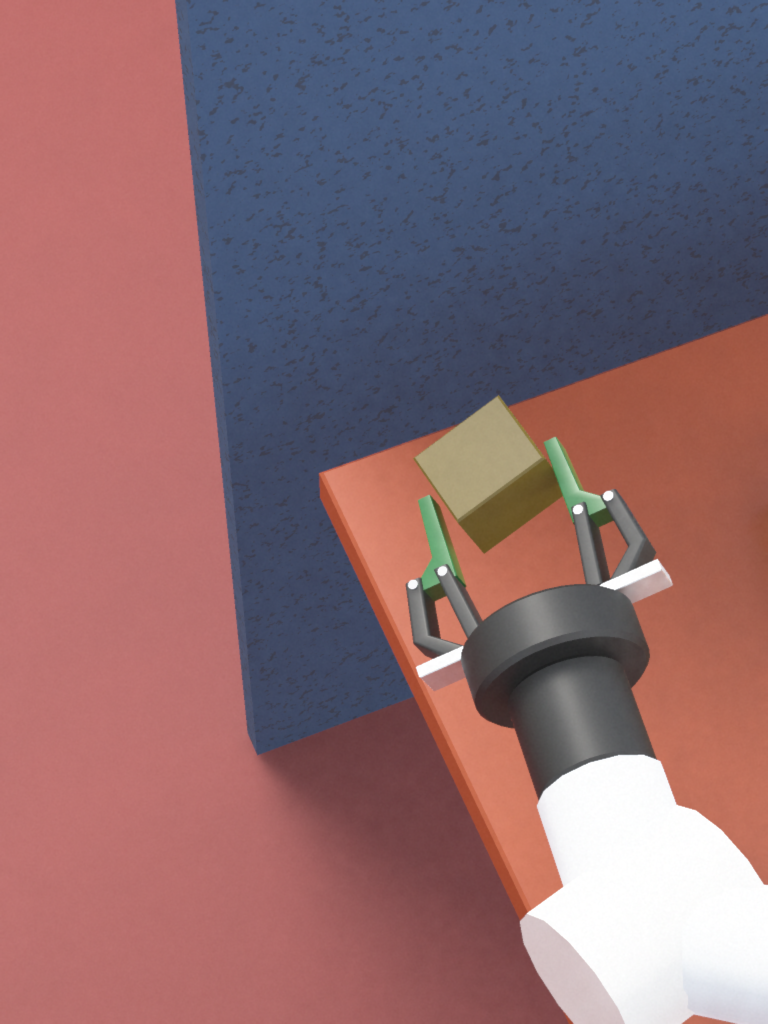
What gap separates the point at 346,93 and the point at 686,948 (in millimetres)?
546

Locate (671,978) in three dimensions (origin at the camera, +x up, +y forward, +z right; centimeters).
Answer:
(-18.9, 114.5, 11.7)

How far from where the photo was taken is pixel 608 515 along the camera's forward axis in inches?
50.16

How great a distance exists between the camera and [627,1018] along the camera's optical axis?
1.14 m

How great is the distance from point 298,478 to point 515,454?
0.53 m

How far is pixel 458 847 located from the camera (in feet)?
6.79

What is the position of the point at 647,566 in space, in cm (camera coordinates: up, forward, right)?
(-2.4, 124.5, 11.6)

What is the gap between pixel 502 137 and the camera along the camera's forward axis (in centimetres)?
158.0

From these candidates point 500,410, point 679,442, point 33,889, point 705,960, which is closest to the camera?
point 705,960

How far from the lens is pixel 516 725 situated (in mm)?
1232

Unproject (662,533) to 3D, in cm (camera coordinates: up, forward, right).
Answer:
(-1.1, 150.9, 14.9)

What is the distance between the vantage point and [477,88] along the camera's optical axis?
153.3 centimetres

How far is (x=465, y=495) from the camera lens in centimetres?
128.4

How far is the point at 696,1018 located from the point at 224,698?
817mm

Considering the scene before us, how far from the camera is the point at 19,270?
91.93 inches

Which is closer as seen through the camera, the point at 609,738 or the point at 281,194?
the point at 609,738

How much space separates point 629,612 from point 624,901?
0.478 ft

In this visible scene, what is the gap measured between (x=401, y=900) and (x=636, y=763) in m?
0.88

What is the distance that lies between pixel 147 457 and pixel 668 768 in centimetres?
88.7

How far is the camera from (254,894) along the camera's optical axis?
6.733 ft

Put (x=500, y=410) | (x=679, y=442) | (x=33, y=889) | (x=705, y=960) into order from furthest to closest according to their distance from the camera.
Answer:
(x=33, y=889), (x=679, y=442), (x=500, y=410), (x=705, y=960)

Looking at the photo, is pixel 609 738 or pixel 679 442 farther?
pixel 679 442

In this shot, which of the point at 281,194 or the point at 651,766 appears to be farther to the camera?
the point at 281,194
